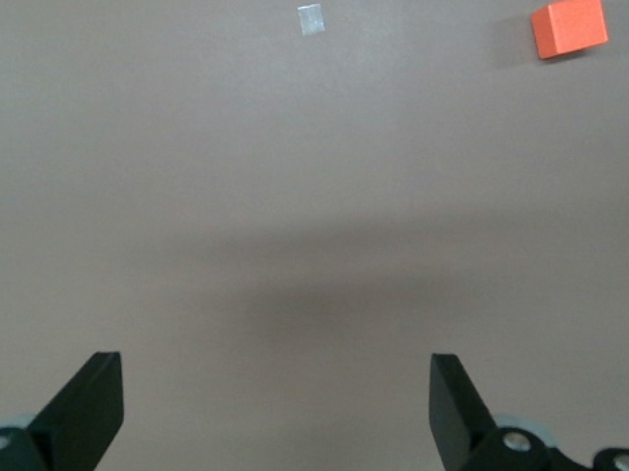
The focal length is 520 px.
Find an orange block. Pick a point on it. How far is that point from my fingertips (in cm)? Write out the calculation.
Where the fingertips would meet: pixel (278, 364), depth ~ 16.4 cm
Orange block: pixel (569, 26), depth ~ 50.1 cm
Forward = object depth - fingertip depth = 50.1 - 16.4 = 33.7 cm
Right of the fingertips ~ 25.9 cm
Down from the fingertips ~ -19.9 cm
Straight-line distance = sqrt(forward**2 + right**2 + down**2) = sqrt(33.7**2 + 25.9**2 + (-19.9)**2) = 46.9 cm
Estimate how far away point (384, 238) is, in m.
0.571
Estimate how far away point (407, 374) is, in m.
0.583
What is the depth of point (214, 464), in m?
0.606
